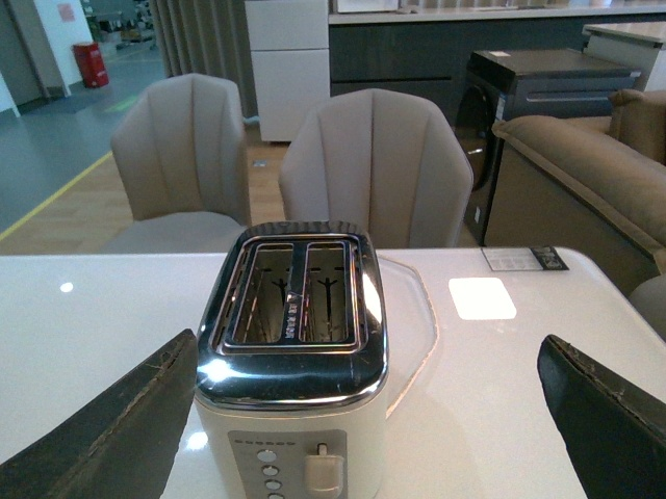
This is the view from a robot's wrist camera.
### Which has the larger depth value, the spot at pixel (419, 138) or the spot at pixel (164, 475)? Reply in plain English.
the spot at pixel (419, 138)

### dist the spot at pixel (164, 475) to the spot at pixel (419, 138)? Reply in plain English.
Somewhere around 108.0 centimetres.

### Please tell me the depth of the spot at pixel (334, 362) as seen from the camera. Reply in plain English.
Roughly 29.8 centimetres.

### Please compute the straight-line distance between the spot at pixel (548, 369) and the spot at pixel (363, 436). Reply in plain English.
Around 23.7 centimetres.

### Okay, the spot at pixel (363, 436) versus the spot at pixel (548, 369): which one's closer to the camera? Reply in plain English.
The spot at pixel (548, 369) sits closer.

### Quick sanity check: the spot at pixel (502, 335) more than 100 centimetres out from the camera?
No.

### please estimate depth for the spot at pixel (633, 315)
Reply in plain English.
62.9 centimetres, roughly.

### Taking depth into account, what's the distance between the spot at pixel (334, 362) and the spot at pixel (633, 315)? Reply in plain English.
My estimate is 56.6 centimetres.

